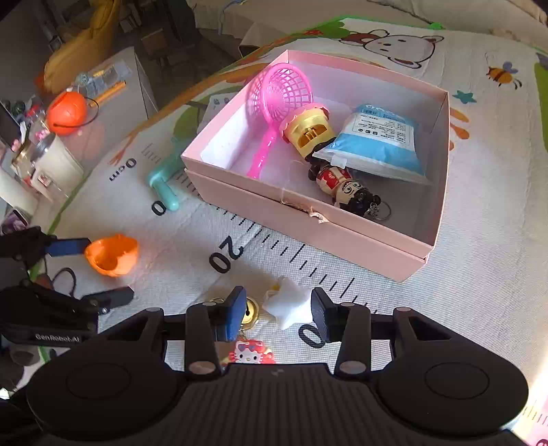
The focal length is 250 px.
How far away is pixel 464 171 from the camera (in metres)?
0.230

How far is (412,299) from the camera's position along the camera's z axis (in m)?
0.185

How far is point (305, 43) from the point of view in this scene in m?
0.443

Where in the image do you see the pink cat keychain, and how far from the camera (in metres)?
(251,353), 0.164 metres

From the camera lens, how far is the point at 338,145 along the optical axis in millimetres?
197

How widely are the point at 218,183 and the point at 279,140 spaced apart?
0.107 m

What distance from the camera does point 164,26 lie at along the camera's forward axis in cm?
152.7

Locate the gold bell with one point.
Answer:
(250, 309)

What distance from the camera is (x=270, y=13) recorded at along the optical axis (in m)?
0.743

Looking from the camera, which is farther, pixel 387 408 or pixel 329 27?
pixel 329 27

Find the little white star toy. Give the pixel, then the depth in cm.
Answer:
(291, 304), 18.0 cm

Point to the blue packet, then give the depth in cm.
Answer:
[376,144], 19.0 cm

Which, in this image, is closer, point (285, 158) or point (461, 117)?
point (285, 158)

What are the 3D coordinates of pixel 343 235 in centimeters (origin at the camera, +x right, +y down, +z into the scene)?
(4.3, 0.2, 16.6)

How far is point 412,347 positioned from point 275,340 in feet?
0.460

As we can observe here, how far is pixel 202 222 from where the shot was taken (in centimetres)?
23.8

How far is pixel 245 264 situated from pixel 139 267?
11.0 cm

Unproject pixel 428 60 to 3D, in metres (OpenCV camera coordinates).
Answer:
(0.327, -0.374, 0.390)

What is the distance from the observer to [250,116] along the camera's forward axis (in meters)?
0.245

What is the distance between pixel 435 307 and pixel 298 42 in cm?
56.3

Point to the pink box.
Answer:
(308, 220)

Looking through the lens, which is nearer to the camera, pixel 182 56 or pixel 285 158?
pixel 285 158
